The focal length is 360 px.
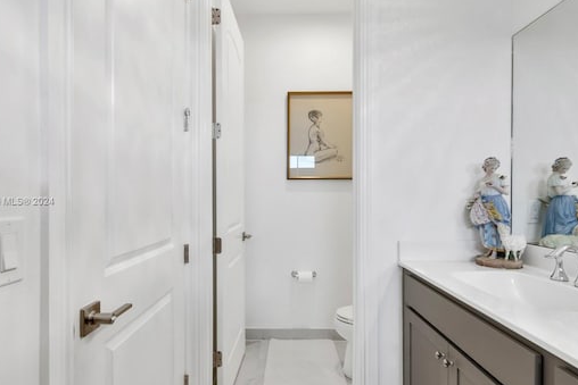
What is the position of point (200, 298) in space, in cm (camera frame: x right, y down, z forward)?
(-42, 51, 167)

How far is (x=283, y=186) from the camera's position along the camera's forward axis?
2.89m

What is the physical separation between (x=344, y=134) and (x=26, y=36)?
246 cm

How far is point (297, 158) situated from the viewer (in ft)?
9.48

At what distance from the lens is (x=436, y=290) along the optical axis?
135 centimetres

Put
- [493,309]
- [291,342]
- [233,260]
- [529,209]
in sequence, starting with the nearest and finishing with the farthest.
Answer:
[493,309] → [529,209] → [233,260] → [291,342]

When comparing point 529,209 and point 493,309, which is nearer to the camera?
point 493,309

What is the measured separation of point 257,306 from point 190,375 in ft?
4.26

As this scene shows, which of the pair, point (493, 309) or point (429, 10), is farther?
point (429, 10)

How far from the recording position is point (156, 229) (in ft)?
4.01

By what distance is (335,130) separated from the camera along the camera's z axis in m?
2.91

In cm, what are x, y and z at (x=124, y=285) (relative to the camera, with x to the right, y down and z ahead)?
(-47, 26, 98)

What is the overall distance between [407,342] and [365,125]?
3.36 ft

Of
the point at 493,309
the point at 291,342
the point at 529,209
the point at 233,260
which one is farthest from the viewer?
the point at 291,342

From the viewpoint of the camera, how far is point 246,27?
2.90 metres

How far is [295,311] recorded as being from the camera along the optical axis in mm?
2865

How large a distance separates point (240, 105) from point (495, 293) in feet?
5.74

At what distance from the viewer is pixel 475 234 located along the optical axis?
1734 mm

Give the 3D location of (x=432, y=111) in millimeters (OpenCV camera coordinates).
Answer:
(687, -386, 1744)

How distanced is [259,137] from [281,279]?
1.17 meters

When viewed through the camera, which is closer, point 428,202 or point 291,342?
point 428,202

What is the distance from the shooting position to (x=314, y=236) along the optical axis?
9.45ft

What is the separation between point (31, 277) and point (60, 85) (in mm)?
383
